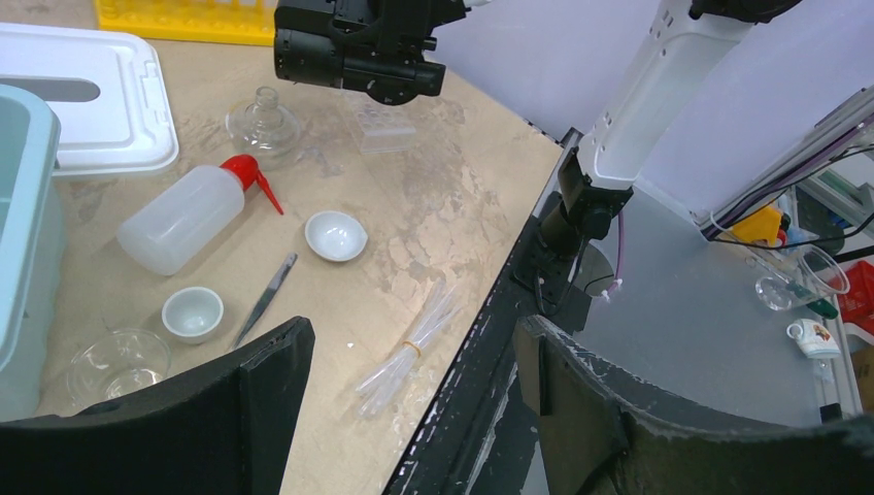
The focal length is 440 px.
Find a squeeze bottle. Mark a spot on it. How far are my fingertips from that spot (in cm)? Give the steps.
Where the fingertips would meet: at (420, 327), depth ≈ 14.8 cm
Squeeze bottle: at (168, 231), depth ≈ 37.9 cm
Forward = object depth − fingertip depth = 37.9 − 14.8 = 23.1 cm
Right of the fingertips ≈ -23.0 cm
Down from the fingertips ≈ -4.2 cm
Straight-line distance = √(forward² + right² + down²) = √(23.1² + (-23.0)² + (-4.2)²) = 32.9 cm
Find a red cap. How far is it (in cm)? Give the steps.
Position in the image: (241, 164)
Edge pixels: (232, 157), (280, 206)
Size in pixels = √((280 − 232)² + (206 − 157)²) = 69 px
True size ≈ 6.9 cm
Distance from the camera = focal length × true size ÷ size in pixels = 440 × 6.9 ÷ 69 = 44.0 cm
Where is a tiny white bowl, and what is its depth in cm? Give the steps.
Position in the image: (335, 232)
Edge pixels: (307, 222), (362, 249)
Size in pixels = √((362 − 307)² + (249 − 222)²) = 61 px
True size ≈ 6.5 cm
Distance from the camera = focal length × true size ÷ size in pixels = 440 × 6.5 ÷ 61 = 46.9 cm
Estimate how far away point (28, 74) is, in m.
0.45
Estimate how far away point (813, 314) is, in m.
0.76
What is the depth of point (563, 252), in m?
0.59
